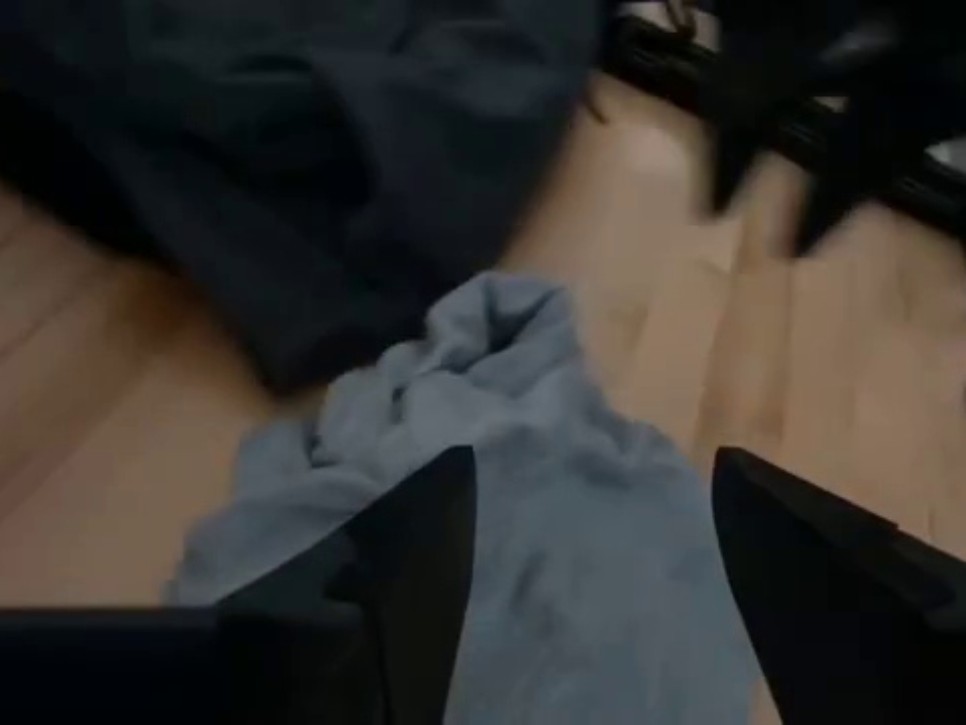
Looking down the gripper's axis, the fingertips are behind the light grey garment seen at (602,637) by 0.107 meters.
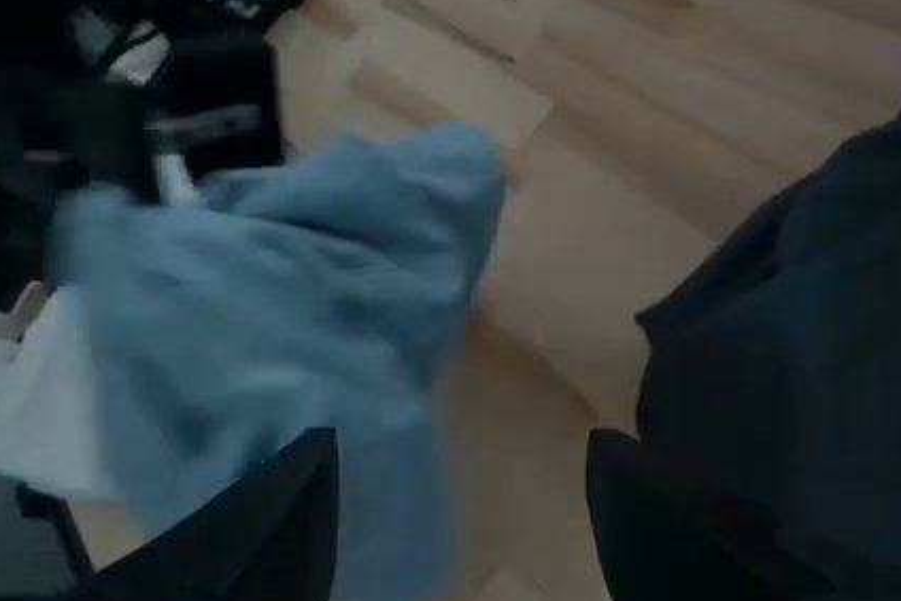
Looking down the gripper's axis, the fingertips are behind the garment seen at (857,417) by 0.107 meters.
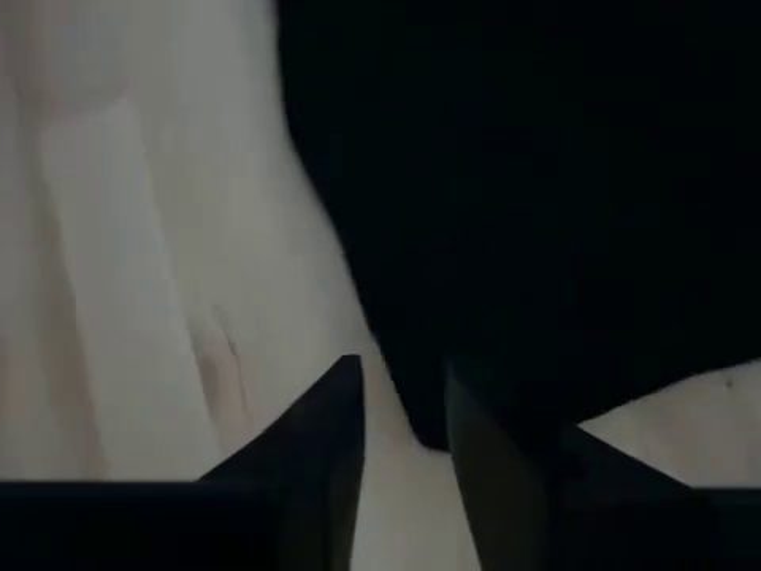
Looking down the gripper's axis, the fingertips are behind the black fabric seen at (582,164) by 0.092 meters.
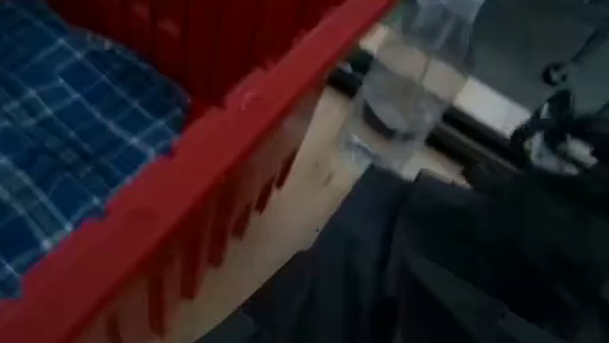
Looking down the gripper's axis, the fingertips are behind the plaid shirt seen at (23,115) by 0.248 meters.
